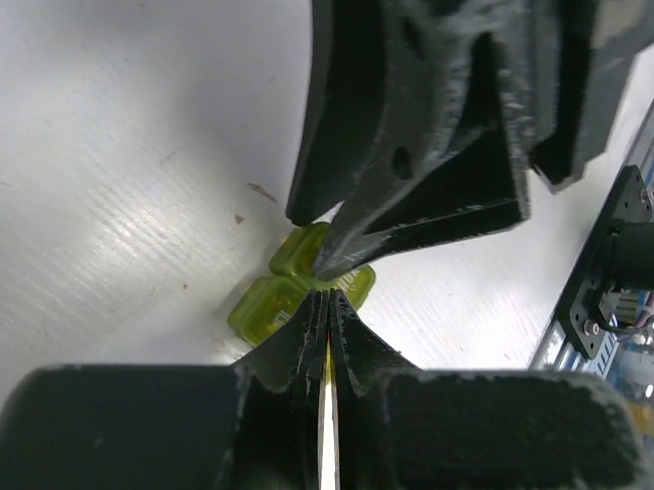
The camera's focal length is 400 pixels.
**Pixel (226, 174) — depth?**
16.8 cm

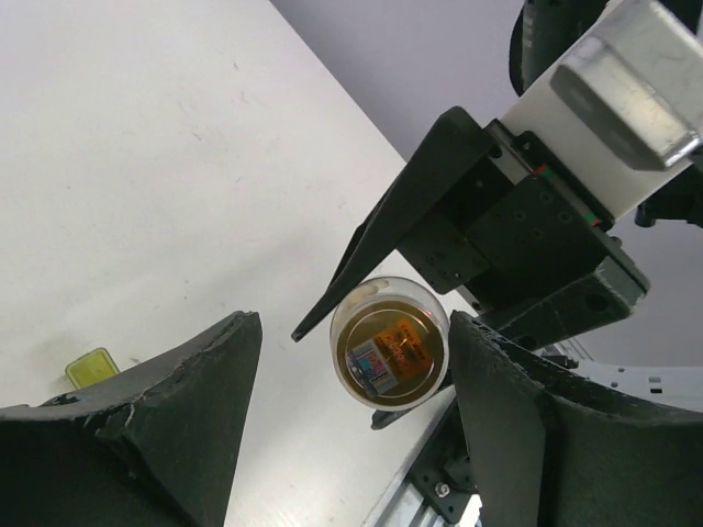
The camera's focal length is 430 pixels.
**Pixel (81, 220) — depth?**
37.6 cm

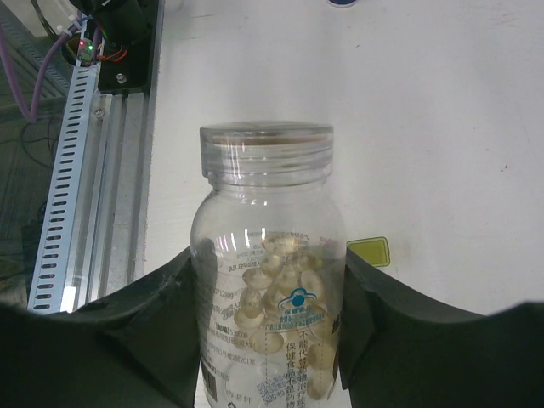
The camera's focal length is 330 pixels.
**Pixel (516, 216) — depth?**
34.7 cm

